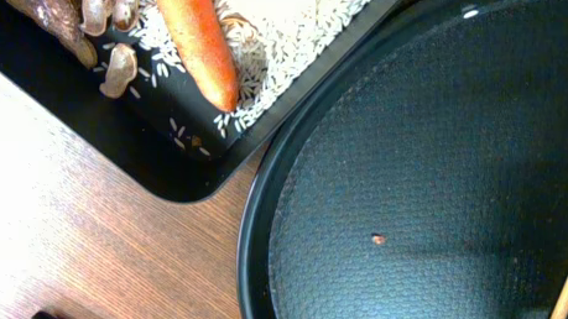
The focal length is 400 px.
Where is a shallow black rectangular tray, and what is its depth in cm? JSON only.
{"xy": [125, 126], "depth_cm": 20.9}
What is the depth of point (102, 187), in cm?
23.9
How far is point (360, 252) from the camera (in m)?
0.25
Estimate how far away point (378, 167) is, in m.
0.23
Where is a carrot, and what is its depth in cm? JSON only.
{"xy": [185, 3], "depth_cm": 17.7}
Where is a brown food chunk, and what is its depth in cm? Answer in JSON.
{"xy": [40, 0], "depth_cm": 18.8}
